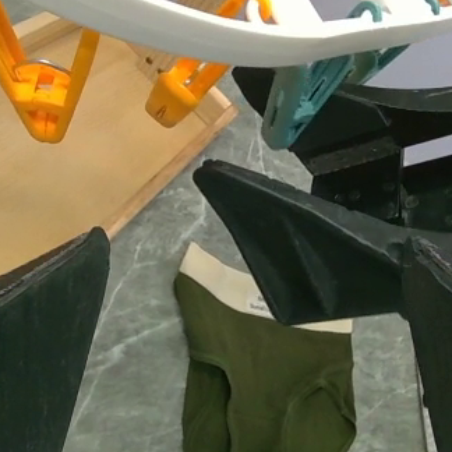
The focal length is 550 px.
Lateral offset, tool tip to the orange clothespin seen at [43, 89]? left by 0.066 m
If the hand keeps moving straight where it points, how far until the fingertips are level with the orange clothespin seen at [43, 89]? 0.046 m
